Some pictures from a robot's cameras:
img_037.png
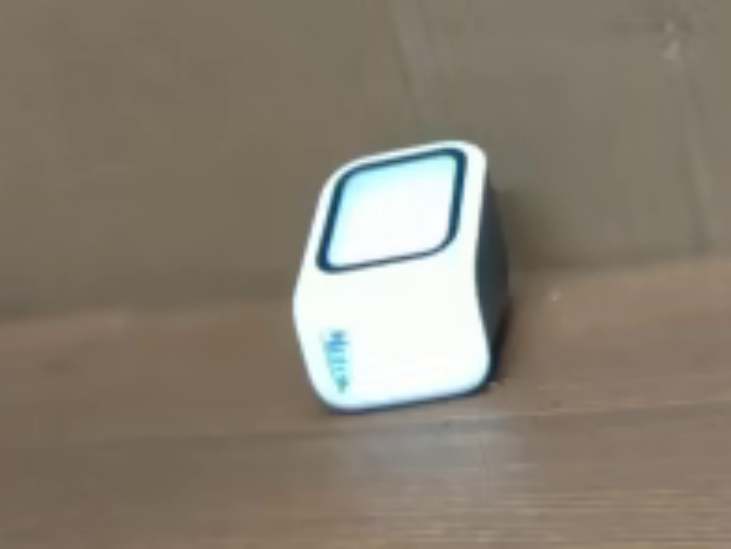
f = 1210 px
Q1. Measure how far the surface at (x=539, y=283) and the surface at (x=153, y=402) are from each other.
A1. 0.216 metres

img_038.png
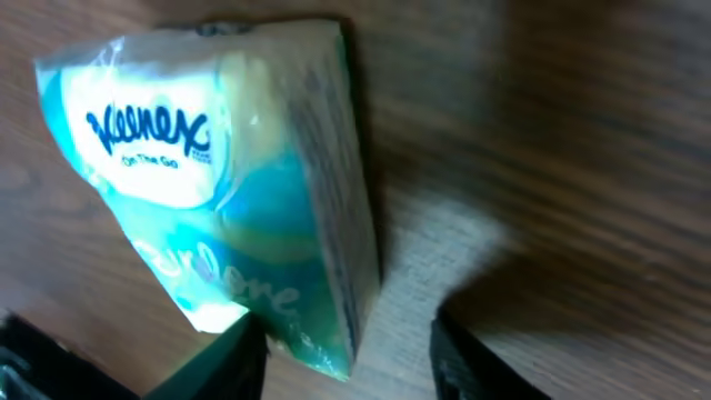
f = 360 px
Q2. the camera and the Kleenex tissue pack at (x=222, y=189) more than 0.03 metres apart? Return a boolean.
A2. true

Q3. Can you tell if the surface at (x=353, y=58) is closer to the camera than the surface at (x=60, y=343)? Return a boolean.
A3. true

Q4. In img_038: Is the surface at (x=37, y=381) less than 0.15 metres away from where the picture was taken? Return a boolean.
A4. false

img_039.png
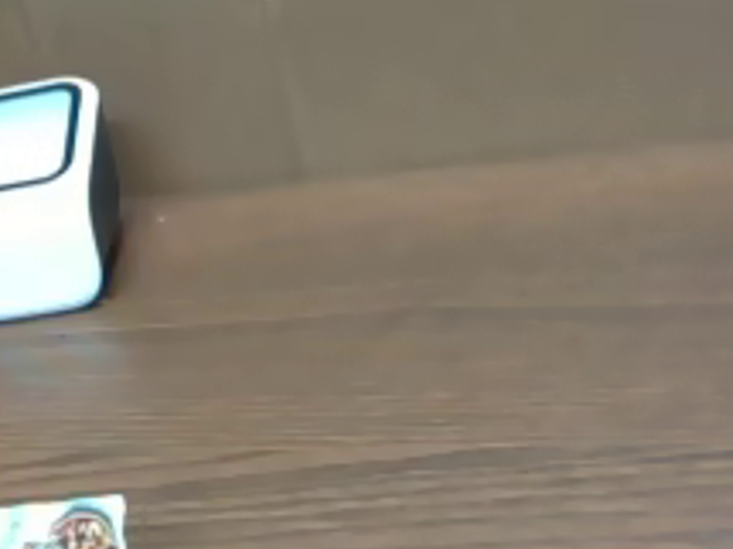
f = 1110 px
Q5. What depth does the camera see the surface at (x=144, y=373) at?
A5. 0.488 metres

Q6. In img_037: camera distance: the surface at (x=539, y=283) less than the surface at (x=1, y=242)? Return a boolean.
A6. true

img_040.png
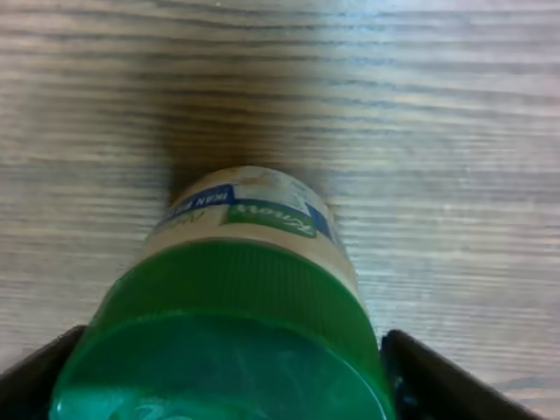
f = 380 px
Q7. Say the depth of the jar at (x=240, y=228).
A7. 0.084 metres

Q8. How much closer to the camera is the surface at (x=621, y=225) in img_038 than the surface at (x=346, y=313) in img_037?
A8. 0.497 metres

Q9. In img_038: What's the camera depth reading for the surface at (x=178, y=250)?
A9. 0.076 metres

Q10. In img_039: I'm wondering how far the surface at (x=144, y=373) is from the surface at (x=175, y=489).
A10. 0.089 metres

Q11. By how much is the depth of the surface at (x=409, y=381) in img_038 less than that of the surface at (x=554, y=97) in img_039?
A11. 0.488 metres

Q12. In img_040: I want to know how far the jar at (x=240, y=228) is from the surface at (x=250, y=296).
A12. 0.023 metres

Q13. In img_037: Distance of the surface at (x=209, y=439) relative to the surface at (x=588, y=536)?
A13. 0.237 metres

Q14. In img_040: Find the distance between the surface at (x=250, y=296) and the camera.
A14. 0.065 metres

